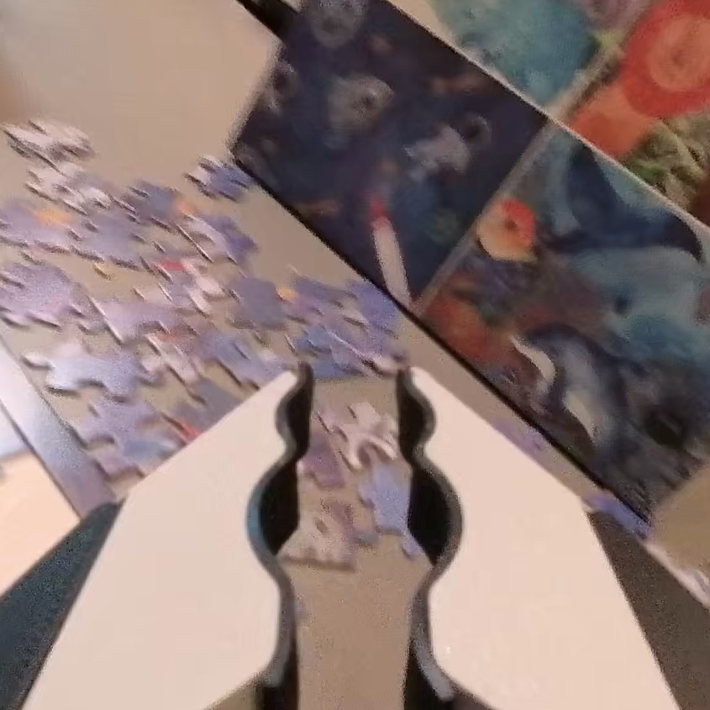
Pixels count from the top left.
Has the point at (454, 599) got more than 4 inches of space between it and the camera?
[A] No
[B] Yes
[A]
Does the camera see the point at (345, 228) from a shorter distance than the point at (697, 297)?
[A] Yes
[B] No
[B]
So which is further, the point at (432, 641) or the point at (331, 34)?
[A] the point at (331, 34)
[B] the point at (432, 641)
[A]
